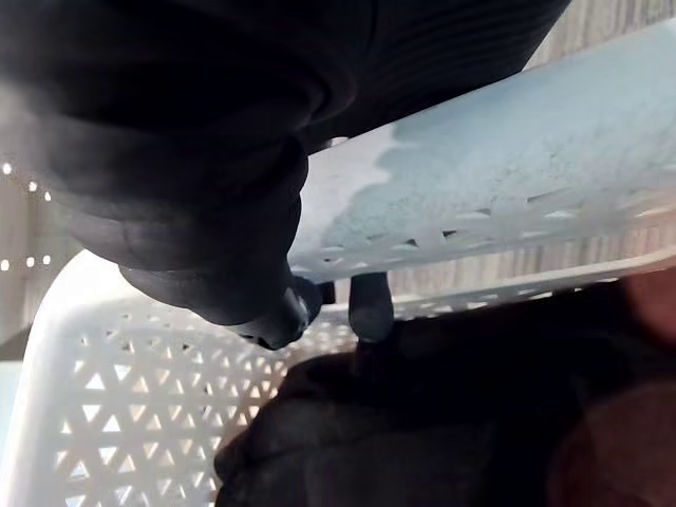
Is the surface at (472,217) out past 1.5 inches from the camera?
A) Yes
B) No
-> A
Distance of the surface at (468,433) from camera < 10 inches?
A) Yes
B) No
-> A
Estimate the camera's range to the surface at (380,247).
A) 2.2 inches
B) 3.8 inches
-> B
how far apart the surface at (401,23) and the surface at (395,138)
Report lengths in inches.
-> 1.0 inches
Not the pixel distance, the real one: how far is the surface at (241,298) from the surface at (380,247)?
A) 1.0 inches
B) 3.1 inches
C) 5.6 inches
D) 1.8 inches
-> D
